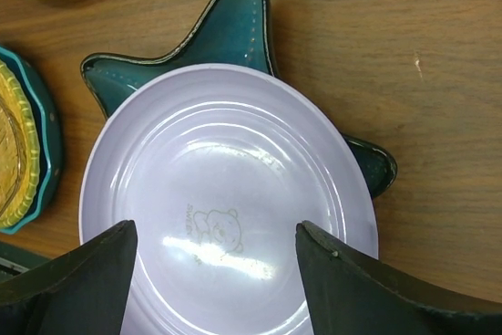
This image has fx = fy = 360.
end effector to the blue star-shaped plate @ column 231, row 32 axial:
0.119 meters
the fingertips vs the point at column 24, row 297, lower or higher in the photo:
higher
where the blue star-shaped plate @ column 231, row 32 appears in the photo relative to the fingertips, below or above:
above
